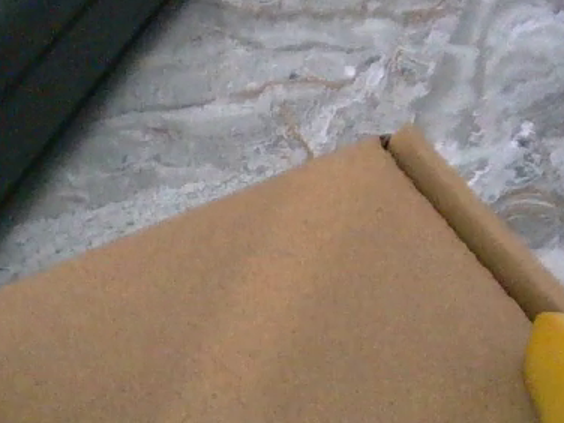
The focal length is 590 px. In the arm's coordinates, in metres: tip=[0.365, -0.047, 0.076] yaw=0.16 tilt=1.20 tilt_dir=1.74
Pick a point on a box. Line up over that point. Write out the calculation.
Box: pixel (321, 327)
Spot straight below the gripper: (238, 362)
Error right in the picture ≈ 0.015 m
Error up in the picture ≈ 0.006 m
Picture right, in the arm's axes = (cos(yaw), sin(yaw)) = (cos(0.16), sin(0.16)) = (0.987, 0.159)
Picture up, in the arm's axes = (-sin(yaw), cos(yaw)) = (-0.159, 0.987)
Move = error right × picture right + error up × picture up = 0.015 × (0.987, 0.159) + 0.006 × (-0.159, 0.987) = (0.014, 0.008) m
New position = tip + move = (0.365, -0.047) + (0.014, 0.008) = (0.379, -0.039) m
Distance to move = √(0.014² + 0.008²) = 0.016 m
Lined up before the move (within 0.02 m)? 0.016 < 0.02, so yes
